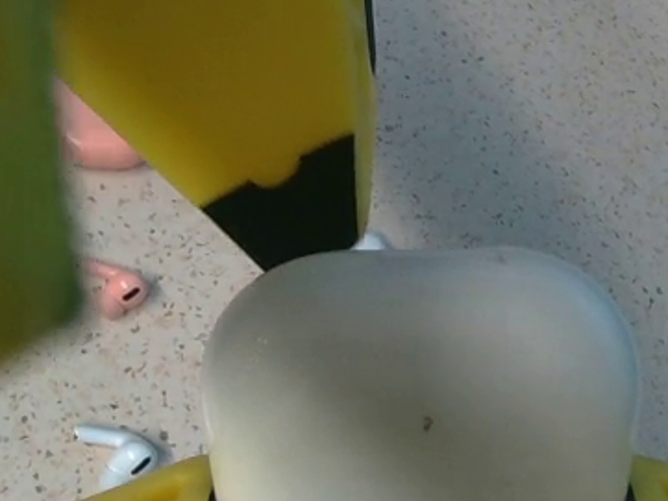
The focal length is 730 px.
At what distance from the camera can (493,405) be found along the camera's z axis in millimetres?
62

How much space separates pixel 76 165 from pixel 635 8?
0.377m

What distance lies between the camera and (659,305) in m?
0.375

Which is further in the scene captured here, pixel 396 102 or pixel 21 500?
pixel 396 102

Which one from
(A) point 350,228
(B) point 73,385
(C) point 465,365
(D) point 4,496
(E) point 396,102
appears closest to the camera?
(C) point 465,365

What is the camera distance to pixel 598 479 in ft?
0.218

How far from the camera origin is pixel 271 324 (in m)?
0.068

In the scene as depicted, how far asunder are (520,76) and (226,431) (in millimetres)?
398

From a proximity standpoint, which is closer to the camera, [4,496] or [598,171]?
[4,496]

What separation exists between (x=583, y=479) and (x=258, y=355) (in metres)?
0.032

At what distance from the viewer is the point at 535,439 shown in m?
0.063

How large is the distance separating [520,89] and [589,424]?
38.6 cm

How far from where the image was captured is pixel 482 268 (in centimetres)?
6.8

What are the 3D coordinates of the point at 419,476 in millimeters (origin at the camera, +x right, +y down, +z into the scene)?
(8, 20, 63)

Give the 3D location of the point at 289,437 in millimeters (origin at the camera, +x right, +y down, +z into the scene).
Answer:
(-4, 16, 65)

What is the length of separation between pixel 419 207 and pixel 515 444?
1.021 feet

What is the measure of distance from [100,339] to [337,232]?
0.759ft

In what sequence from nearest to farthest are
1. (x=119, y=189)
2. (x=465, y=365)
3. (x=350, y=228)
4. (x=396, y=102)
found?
(x=465, y=365) → (x=350, y=228) → (x=119, y=189) → (x=396, y=102)

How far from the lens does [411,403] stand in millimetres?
63

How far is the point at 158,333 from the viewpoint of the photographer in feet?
1.034

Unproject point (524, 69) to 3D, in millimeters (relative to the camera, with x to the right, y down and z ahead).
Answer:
(116, -111, 430)

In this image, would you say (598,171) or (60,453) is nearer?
(60,453)

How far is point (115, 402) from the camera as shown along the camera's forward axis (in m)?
0.300
